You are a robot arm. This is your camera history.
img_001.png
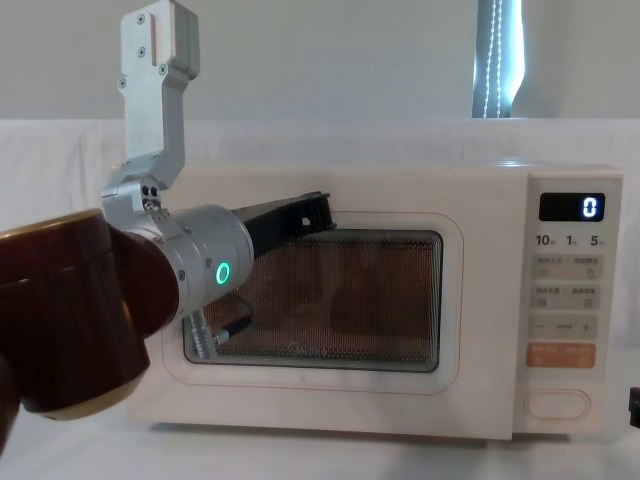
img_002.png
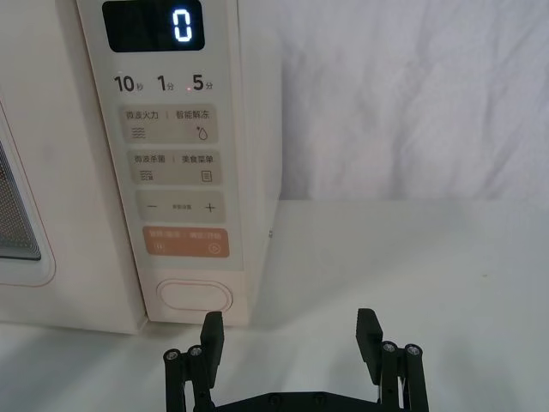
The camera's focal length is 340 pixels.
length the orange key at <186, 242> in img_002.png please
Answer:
58 millimeters.
